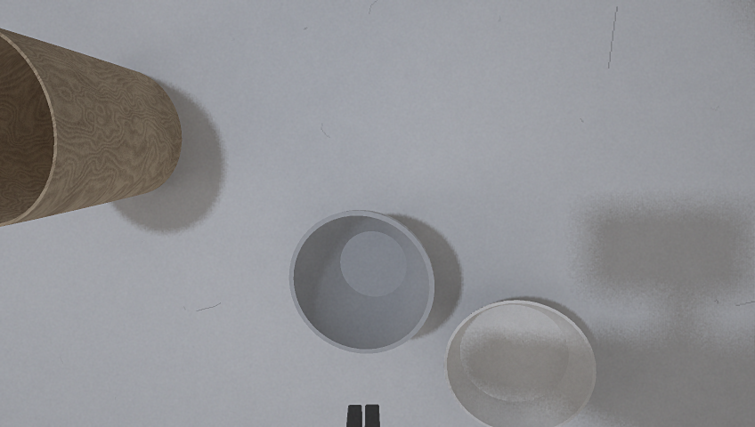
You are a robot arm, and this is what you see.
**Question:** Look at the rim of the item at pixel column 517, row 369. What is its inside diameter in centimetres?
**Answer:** 8.1

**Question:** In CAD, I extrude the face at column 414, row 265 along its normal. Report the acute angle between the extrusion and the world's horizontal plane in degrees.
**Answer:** 33

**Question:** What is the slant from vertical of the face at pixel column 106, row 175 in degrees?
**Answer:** 3

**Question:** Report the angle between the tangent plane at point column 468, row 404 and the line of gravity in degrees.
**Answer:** 23

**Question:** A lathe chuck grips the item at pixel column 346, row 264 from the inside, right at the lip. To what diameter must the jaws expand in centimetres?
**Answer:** 7.7

